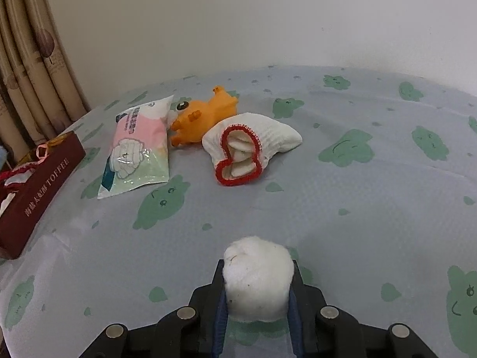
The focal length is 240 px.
If a depth cutoff kept only the closer of the tissue pack and the white cotton ball, would the tissue pack be cut out? -> yes
Reading the scene right to left like a line of text, which comes first, the tissue pack or the white cotton ball? -> the white cotton ball
Which side of the white cotton ball is the inner side, facing the tissue pack, in the image, right or left? -> left
